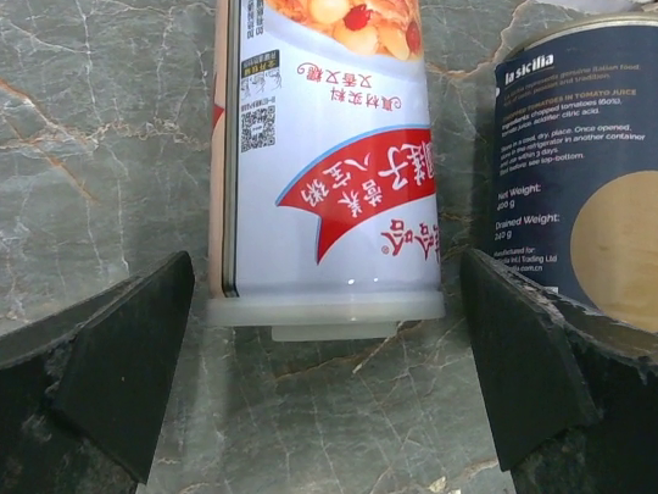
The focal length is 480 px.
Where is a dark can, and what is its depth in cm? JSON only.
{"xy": [604, 159], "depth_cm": 13.4}
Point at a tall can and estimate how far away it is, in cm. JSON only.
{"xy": [325, 238], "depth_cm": 10.7}
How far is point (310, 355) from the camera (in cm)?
16.3
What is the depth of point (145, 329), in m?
0.110
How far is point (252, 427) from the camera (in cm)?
15.3
